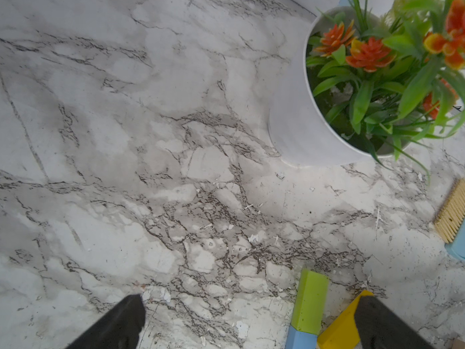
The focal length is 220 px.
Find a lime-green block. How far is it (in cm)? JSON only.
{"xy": [312, 286], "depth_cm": 25.9}
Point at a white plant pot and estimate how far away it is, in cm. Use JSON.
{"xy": [308, 144], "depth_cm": 20.6}
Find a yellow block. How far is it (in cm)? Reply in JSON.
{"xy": [339, 339], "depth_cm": 26.0}
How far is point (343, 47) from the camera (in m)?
0.15
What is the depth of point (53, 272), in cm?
19.8
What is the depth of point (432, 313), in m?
0.33
